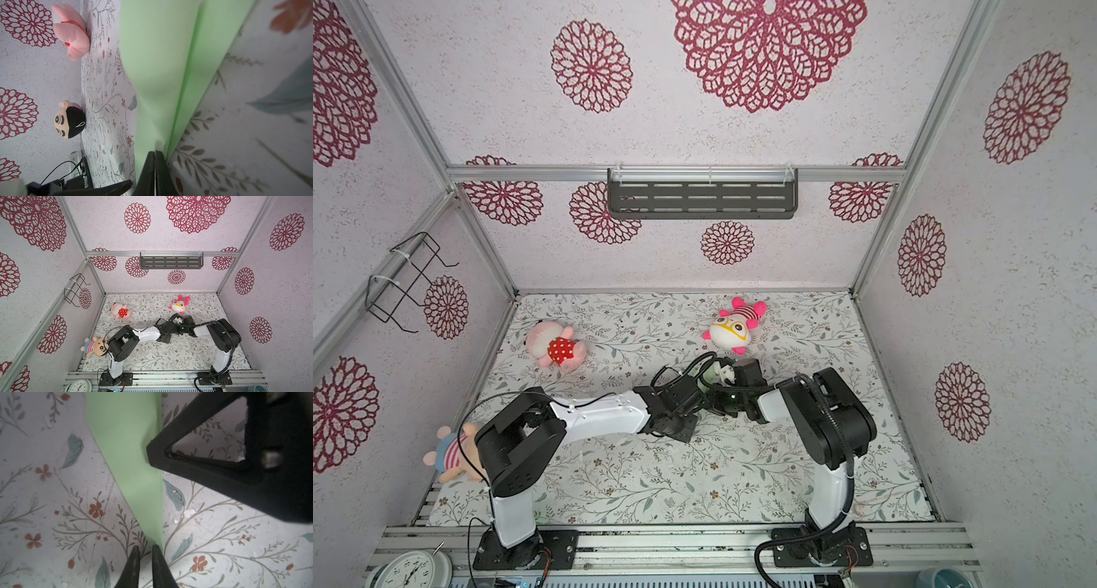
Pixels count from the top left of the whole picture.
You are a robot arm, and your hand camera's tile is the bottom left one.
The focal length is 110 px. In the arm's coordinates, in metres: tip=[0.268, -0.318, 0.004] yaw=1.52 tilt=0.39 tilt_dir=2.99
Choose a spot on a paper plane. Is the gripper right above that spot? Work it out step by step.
Paper plane: pixel (132, 460)
Going straight down, the gripper lands at: (146, 549)
Error right in the image: about -0.012 m
Error up in the image: about 0.073 m
Image right, in the arm's axes = (cos(yaw), sin(yaw)) = (cos(1.52), sin(1.52)) = (0.051, 0.999)
Image up, in the arm's axes = (-sin(yaw), cos(yaw)) = (-0.999, 0.051)
Move = error right * image right + error up * image up = -0.012 * (0.051, 0.999) + 0.073 * (-0.999, 0.051) = (-0.074, -0.008) m
Target = tip + move = (0.268, -0.318) + (-0.074, -0.008) = (0.194, -0.326) m
Length of the move = sqrt((-0.074)^2 + (-0.008)^2) = 0.074 m
Lined up (within 0.02 m)? 0.074 >= 0.02, so no
